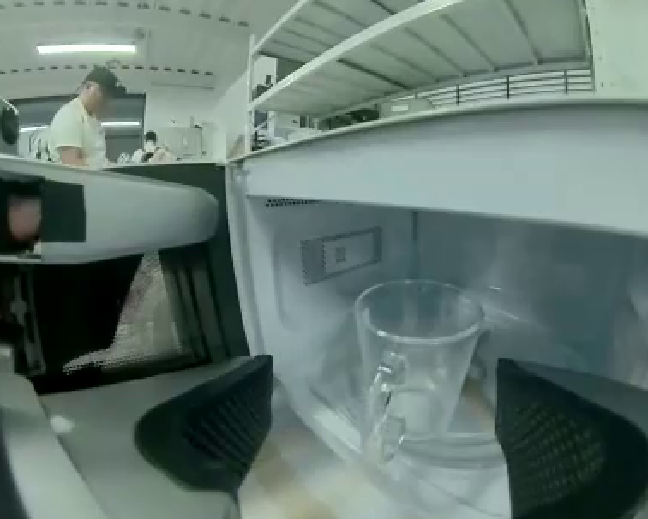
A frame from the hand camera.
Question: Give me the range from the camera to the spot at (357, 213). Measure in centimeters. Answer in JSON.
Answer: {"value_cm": 32.4}

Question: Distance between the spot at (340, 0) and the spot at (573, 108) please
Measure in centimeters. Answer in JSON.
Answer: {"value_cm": 154.9}

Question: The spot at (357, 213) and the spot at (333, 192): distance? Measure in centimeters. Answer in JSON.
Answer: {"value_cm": 20.9}

